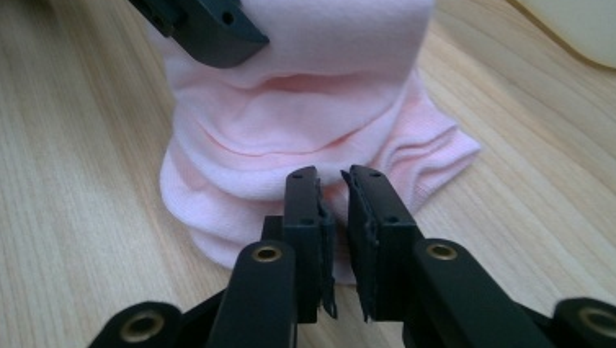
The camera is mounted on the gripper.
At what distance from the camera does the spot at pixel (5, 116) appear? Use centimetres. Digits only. 13.3
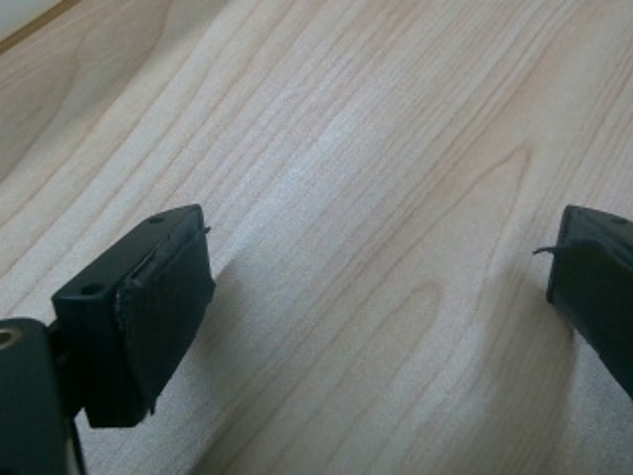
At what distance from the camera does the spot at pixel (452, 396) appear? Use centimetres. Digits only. 9.0
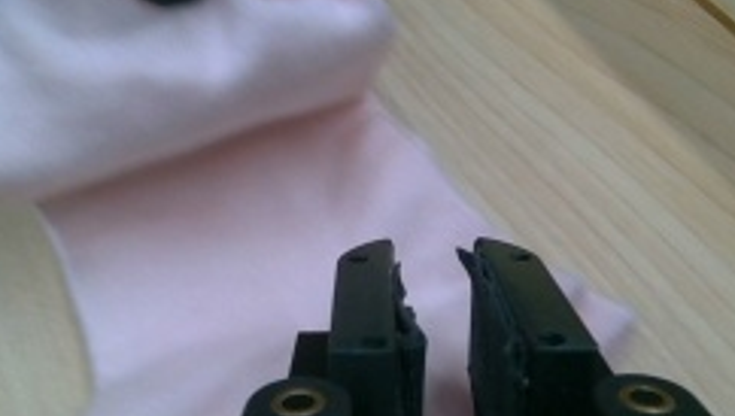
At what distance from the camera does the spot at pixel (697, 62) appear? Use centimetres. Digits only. 18.3
